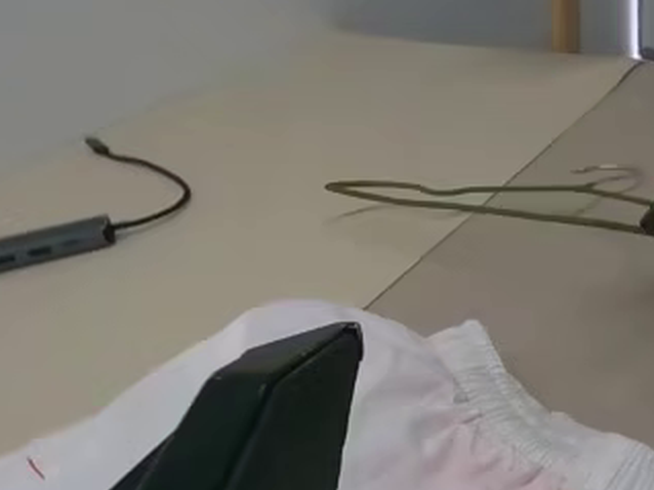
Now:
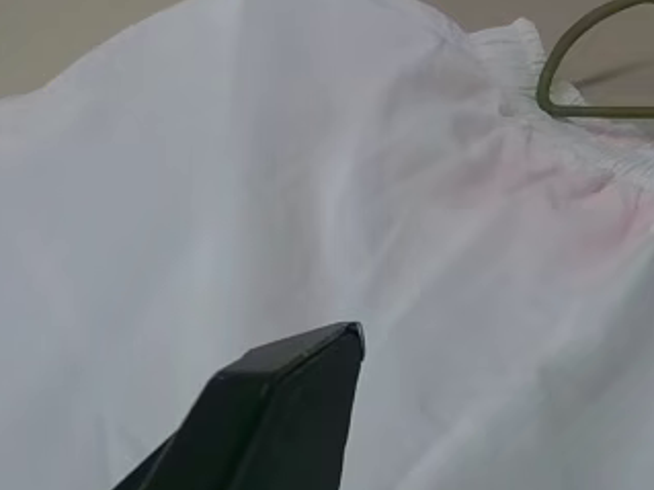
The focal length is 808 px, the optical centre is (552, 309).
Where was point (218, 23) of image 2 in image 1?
[228, 360]
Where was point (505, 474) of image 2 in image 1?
out of view
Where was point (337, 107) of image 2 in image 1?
hidden
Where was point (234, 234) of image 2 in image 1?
out of view
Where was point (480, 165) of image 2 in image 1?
[433, 467]
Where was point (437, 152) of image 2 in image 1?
[399, 459]
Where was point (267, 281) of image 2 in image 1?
out of view
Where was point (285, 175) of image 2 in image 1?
hidden
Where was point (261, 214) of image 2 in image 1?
out of view
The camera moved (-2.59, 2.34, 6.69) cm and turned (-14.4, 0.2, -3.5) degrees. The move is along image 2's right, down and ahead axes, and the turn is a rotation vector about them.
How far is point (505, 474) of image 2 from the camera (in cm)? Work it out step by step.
Same point in image 1: out of view, so can't triangulate
Depth ≈ 17.1 cm
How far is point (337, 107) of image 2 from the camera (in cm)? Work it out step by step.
Same point in image 1: hidden, so can't triangulate
Depth ≈ 24.5 cm
